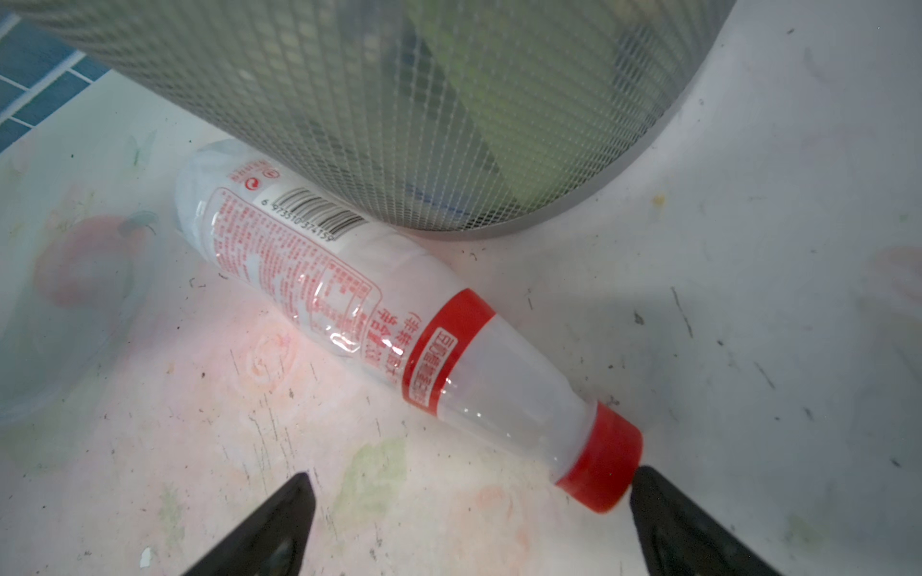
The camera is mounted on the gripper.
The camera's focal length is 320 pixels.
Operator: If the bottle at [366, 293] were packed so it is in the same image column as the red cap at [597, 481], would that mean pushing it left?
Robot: No.
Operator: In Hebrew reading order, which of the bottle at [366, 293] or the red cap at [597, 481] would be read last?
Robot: The bottle.
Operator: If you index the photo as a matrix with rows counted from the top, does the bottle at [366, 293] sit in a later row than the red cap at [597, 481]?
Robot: No.
